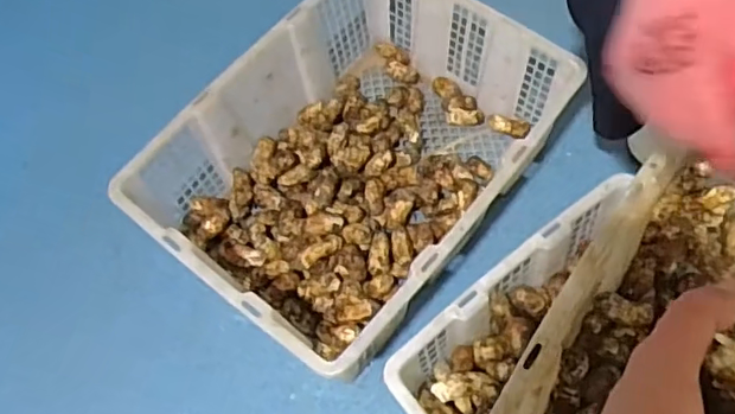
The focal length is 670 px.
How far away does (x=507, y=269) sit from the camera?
71.3 cm

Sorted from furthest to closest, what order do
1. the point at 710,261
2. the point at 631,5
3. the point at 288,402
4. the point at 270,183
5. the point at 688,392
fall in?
the point at 270,183
the point at 288,402
the point at 710,261
the point at 631,5
the point at 688,392

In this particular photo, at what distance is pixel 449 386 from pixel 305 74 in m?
0.493

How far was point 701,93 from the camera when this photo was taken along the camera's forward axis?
1.359ft

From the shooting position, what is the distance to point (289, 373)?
85.0 cm

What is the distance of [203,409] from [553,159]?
58.1cm

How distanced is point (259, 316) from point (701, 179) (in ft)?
1.558

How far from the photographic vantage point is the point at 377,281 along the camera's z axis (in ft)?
2.775

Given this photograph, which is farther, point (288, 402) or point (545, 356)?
point (288, 402)

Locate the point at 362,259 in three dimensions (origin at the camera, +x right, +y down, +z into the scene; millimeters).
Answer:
(-6, 66, 859)

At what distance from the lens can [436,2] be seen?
92.5cm

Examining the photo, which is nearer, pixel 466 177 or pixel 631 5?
pixel 631 5

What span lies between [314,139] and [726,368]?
29.11 inches

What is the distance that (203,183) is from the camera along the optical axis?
921mm

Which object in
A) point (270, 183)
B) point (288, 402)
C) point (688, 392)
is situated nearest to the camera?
point (688, 392)

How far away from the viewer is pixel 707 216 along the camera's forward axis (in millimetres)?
701

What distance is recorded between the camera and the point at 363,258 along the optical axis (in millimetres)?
859

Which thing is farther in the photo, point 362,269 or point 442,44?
point 442,44

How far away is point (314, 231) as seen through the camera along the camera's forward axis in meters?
0.856

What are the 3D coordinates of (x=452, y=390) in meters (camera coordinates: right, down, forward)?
(0.090, 0.195, 0.713)

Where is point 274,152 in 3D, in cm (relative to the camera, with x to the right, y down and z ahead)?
(-13.1, -7.7, 96.0)

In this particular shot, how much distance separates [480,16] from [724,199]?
39.1cm

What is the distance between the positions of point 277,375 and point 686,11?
0.638 m
